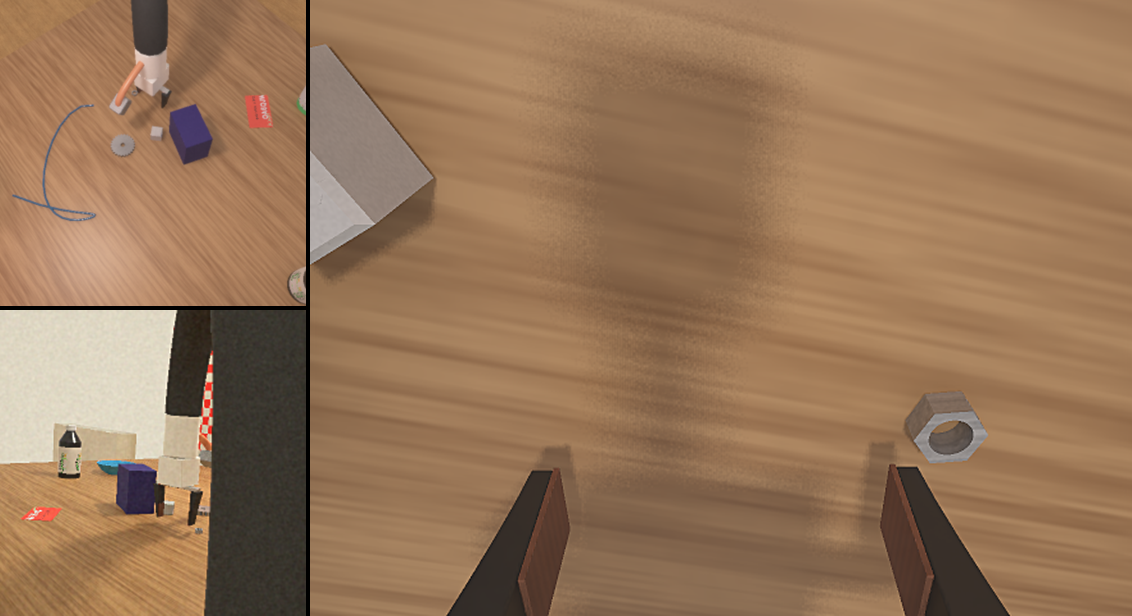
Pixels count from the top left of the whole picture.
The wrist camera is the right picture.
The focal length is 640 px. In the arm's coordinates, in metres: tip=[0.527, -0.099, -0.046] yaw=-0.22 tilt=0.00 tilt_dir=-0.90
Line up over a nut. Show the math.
Nut: at (949, 439)
Spot straight below the gripper: (724, 452)
Error right in the image ≈ 0.048 m
Error up in the image ≈ 0.006 m
Image right, in the arm's axes = (cos(yaw), sin(yaw)) = (cos(-0.22), sin(-0.22)) = (0.976, -0.218)
Image up, in the arm's axes = (-sin(yaw), cos(yaw)) = (0.218, 0.976)
Move = error right * image right + error up * image up = 0.048 * (0.976, -0.218) + 0.006 * (0.218, 0.976) = (0.048, -0.005) m
New position = tip + move = (0.527, -0.099) + (0.048, -0.005) = (0.575, -0.104) m
Length of the move = sqrt(0.048^2 + (-0.005)^2) = 0.048 m
Already lined up (within 0.02 m)? 0.048 >= 0.02, so no
